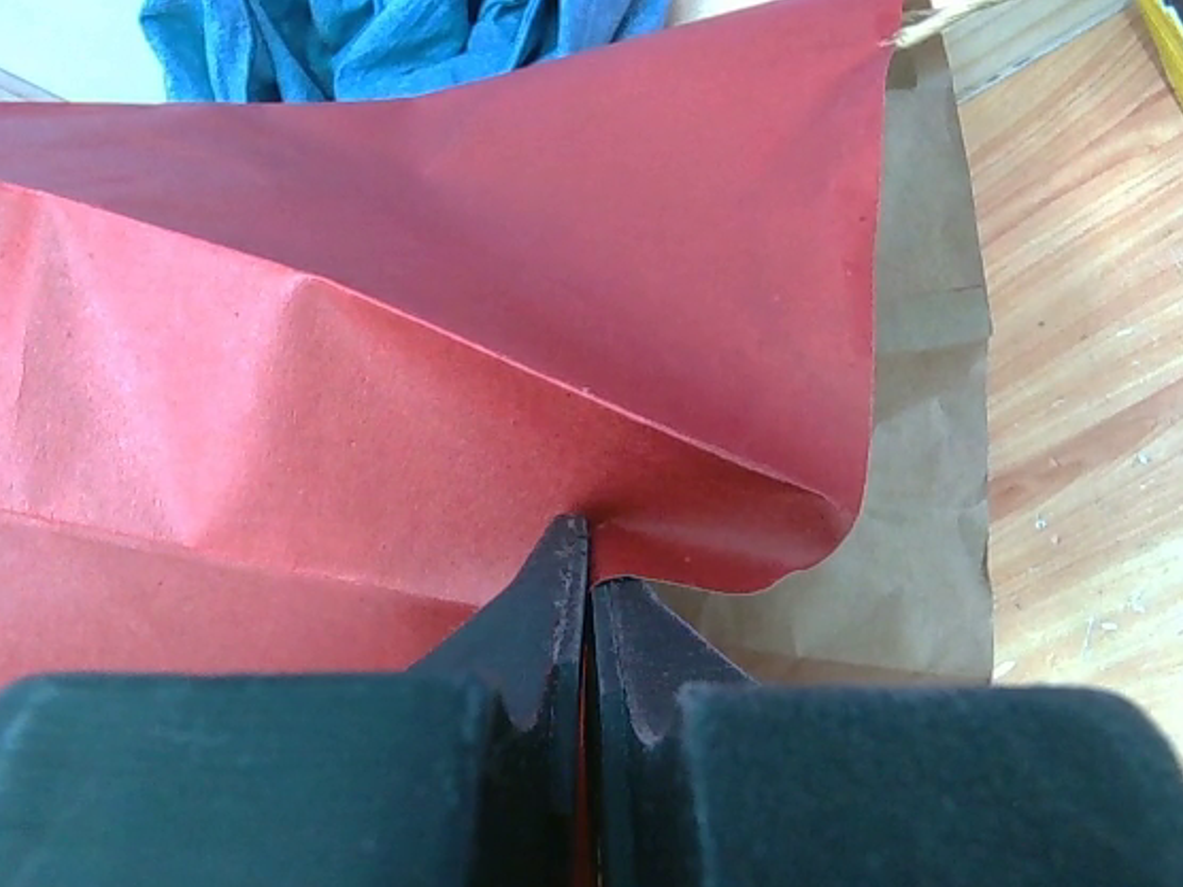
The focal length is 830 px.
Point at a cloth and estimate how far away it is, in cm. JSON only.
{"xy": [260, 9], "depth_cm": 38.6}
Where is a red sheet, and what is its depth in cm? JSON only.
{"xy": [260, 375], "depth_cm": 15.5}
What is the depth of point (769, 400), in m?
0.144
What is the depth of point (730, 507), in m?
0.143
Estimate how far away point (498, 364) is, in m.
0.144
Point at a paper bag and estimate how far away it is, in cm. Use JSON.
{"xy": [892, 609], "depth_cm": 31.4}
